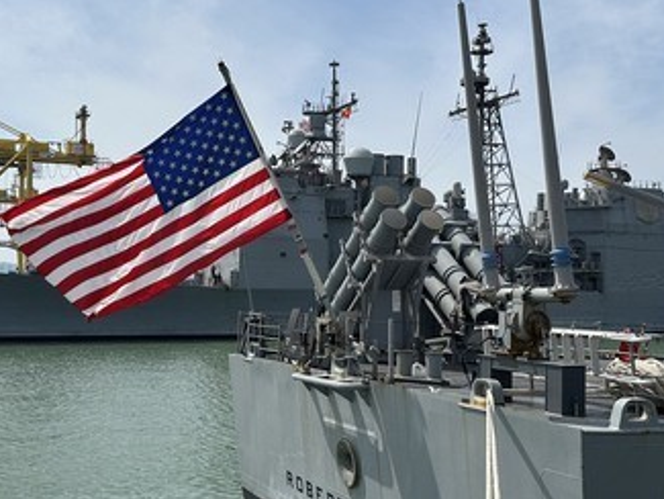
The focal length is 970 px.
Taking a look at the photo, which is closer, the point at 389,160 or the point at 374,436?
the point at 374,436

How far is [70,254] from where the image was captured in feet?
30.3

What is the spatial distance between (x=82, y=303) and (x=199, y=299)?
39.4 metres

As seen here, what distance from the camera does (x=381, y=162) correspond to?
136 feet

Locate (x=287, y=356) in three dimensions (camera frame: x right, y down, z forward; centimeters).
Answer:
(-54, 127, 1141)

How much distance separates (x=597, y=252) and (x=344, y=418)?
1677 inches

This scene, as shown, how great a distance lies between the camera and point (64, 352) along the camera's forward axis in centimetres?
4106

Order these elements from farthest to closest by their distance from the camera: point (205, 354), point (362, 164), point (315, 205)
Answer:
point (315, 205), point (205, 354), point (362, 164)

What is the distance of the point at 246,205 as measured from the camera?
30.6 feet

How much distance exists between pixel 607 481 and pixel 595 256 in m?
45.3

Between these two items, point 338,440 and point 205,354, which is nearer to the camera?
point 338,440

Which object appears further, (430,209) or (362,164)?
(362,164)

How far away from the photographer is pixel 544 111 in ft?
27.1

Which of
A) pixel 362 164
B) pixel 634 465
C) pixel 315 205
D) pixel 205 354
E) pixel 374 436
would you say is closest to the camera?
pixel 634 465

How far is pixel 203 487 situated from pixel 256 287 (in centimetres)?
3484

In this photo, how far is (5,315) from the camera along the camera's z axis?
46291 millimetres

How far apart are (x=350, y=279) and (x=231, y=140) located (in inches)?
76.2

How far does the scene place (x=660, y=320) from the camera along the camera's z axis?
2041 inches

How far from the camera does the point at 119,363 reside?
35900 mm

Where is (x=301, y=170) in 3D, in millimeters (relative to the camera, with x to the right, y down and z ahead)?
(-1553, -3925, 48263)

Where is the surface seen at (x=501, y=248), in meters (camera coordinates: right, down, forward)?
(7.43, -0.04, 42.87)

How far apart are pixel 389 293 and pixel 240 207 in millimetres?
1776

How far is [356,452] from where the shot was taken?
29.0 ft
